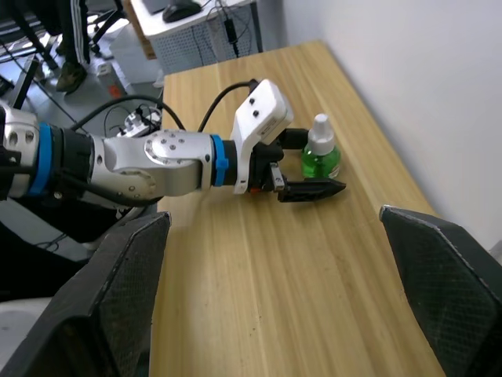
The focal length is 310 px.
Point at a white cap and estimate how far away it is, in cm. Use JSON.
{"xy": [321, 135], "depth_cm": 30.8}
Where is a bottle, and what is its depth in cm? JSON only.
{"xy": [321, 155], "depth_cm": 32.3}
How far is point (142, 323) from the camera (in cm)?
7.3
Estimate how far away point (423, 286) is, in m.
0.079
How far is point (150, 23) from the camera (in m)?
0.812
